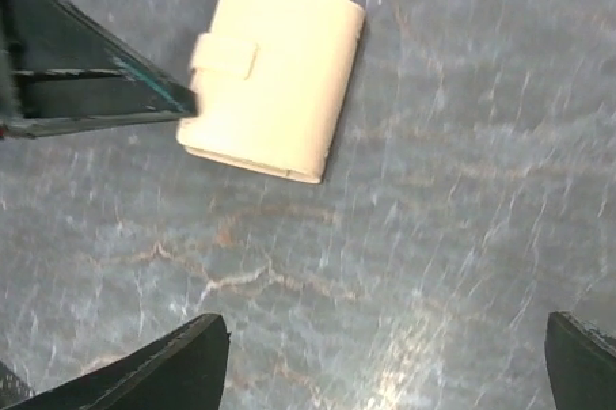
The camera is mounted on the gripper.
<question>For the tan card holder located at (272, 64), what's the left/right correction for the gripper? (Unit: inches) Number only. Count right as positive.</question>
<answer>-2.4</answer>
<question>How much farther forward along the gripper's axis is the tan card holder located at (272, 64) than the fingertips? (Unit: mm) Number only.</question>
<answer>188</answer>
